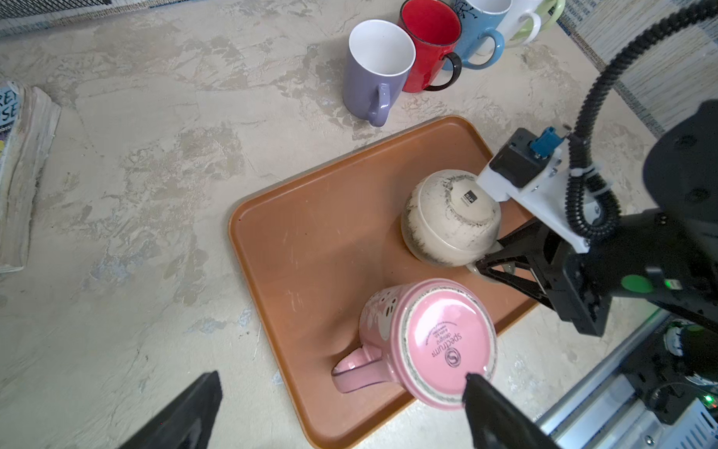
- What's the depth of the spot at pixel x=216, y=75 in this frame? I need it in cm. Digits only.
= 36.0
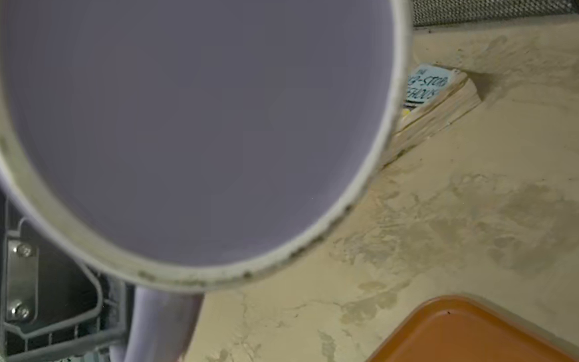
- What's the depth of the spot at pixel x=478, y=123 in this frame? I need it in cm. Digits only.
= 57.6
